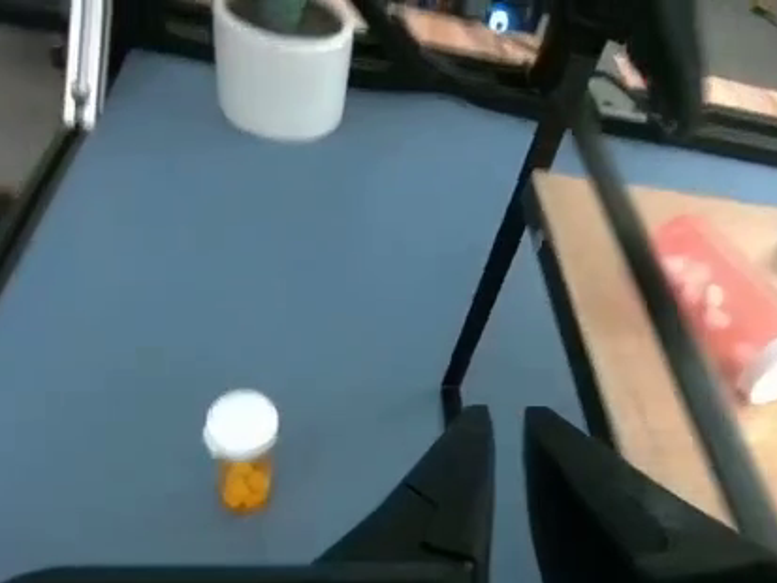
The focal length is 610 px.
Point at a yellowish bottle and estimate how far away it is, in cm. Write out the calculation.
Location: (243, 414)
Opposite edges: (209, 451), (271, 451)
Apparent size = 271 - 209 = 62 px
Real size ≈ 2.2 cm
Depth = focal length · real size / apparent size = 610 · 2.2 / 62 = 21.6 cm
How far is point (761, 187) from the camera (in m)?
0.577
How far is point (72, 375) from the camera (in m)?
0.290
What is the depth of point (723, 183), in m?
0.565
